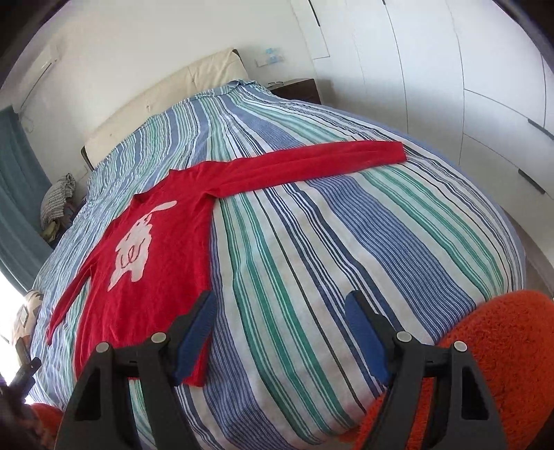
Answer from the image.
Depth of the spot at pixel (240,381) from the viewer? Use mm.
151
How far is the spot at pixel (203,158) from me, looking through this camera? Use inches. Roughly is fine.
21
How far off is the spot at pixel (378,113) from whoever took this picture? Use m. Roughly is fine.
1.06
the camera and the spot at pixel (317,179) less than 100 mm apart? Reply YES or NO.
NO
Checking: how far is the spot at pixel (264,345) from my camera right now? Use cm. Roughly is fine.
17
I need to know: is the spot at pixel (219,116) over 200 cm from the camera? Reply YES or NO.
NO
